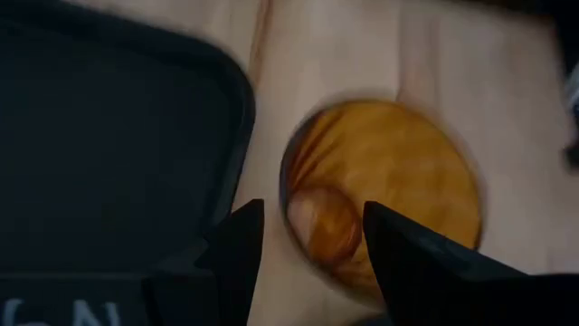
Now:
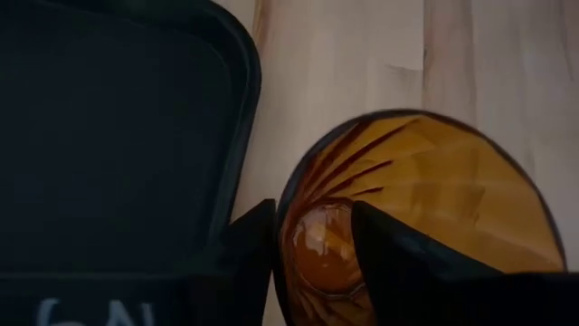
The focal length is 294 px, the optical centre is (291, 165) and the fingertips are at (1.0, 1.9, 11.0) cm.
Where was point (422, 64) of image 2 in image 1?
[397, 88]
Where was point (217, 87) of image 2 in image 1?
[216, 114]
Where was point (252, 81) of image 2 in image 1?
[248, 112]
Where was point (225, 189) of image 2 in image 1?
[223, 197]
